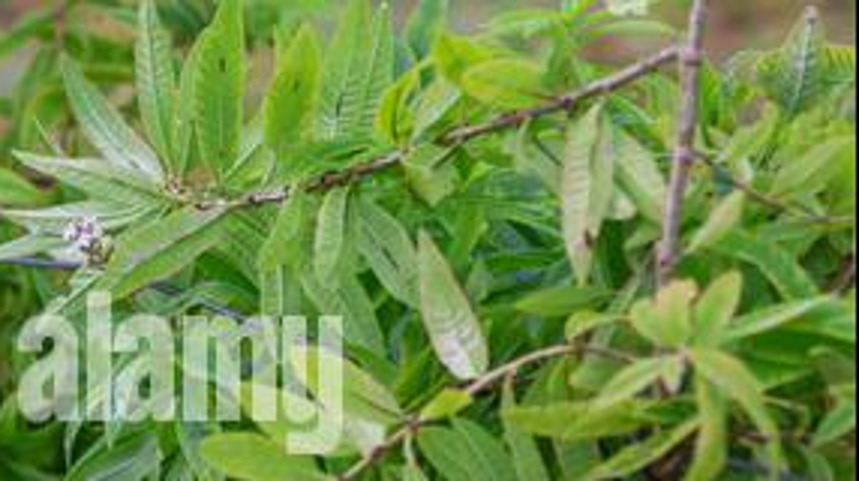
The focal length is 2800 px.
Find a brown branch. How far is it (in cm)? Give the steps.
Position in the image: (473, 133)
Endpoints: (238, 205), (677, 55)
Span in the image = sqrt((677 - 238)**2 + (205 - 55)**2) = 464 px
Actual span ~ 17.7 cm
Depth = focal length * actual span / span in the image = 2800 * 17.7 / 464 = 106.8 cm
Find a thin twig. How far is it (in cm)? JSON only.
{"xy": [370, 464], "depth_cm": 106.7}
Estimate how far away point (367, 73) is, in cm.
115.9
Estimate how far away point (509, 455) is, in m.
1.080
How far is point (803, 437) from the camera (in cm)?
102.7
